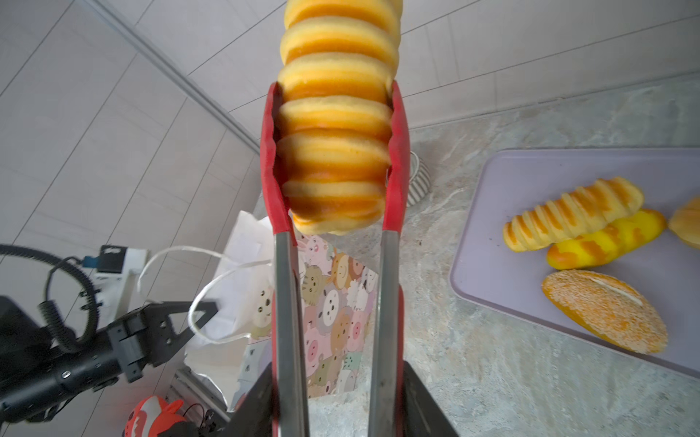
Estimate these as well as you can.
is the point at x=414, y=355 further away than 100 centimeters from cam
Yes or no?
No
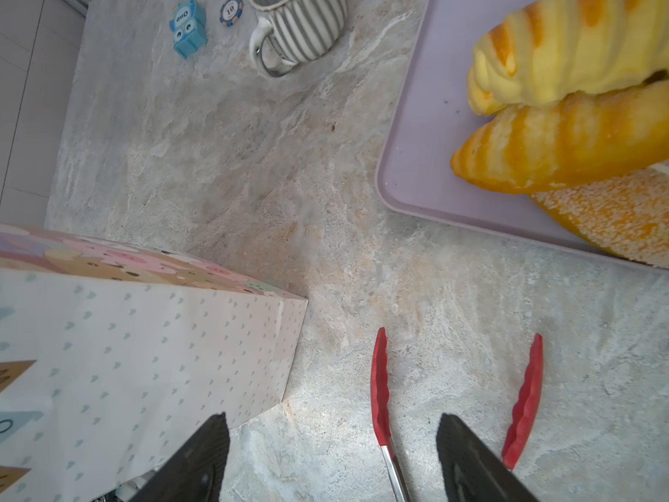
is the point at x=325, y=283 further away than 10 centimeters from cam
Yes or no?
Yes
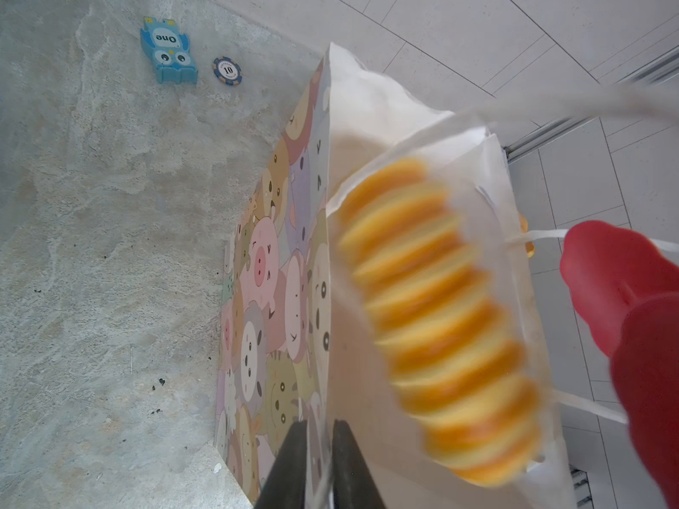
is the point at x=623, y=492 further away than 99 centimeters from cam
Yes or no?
No
